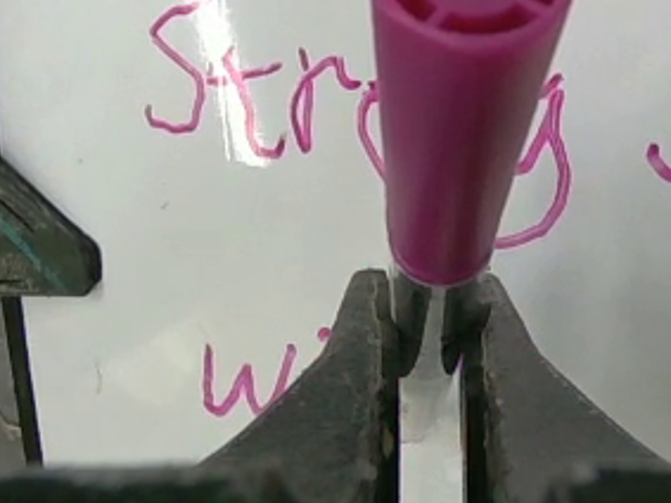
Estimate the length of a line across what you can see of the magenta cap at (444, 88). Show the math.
True size ≈ 1.1 cm
Endpoints: (377, 67), (533, 117)
Size in the image = √((533 - 377)² + (117 - 67)²) = 164 px
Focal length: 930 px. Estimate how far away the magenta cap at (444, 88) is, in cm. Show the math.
Depth = focal length × true size / size in the image = 930 × 1.1 / 164 = 6.2 cm
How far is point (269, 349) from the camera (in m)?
0.22
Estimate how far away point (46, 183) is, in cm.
23.1
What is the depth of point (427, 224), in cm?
7.8
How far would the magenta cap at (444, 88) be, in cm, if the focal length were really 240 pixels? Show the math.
Depth = focal length × true size / size in the image = 240 × 1.1 / 164 = 1.6 cm
